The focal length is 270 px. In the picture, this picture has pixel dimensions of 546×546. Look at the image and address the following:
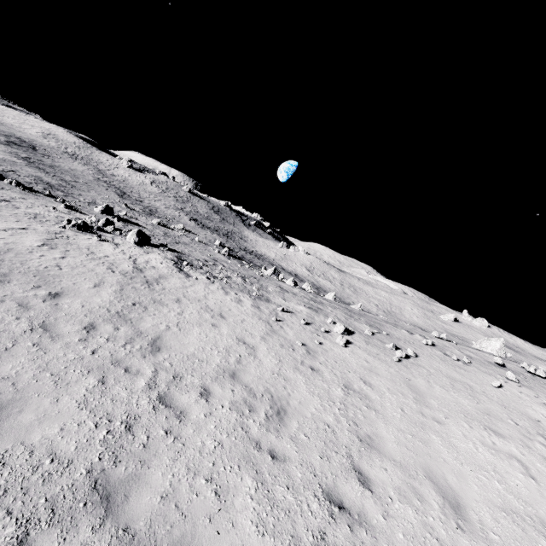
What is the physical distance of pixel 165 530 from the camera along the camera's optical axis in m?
4.11

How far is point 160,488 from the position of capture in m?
4.64

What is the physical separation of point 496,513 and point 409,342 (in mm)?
9797

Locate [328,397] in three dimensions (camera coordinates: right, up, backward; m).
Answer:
(1.71, -3.85, -8.47)

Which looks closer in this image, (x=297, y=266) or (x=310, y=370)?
(x=310, y=370)

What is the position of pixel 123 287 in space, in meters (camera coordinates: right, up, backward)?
(-6.35, -0.63, -11.58)

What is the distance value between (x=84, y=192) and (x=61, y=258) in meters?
36.9

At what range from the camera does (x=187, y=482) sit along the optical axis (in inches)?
192

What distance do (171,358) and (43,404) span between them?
10.2 ft

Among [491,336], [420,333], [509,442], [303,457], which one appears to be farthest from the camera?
[491,336]

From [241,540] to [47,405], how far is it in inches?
172

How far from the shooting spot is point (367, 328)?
16.4 metres

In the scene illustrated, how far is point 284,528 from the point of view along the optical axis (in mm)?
4621

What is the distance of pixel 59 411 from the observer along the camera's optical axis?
5297mm

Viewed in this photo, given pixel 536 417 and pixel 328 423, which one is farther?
pixel 536 417

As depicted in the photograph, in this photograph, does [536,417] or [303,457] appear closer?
[303,457]

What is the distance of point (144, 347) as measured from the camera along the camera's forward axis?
8.12 m

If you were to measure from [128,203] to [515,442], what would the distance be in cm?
5725

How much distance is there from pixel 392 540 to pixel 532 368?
50.2 feet

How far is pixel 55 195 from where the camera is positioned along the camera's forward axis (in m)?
30.8

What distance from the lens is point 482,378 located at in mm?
12688

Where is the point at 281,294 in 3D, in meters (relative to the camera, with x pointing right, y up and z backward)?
(0.64, -1.55, -19.41)

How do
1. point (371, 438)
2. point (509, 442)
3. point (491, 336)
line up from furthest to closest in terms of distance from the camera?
1. point (491, 336)
2. point (509, 442)
3. point (371, 438)
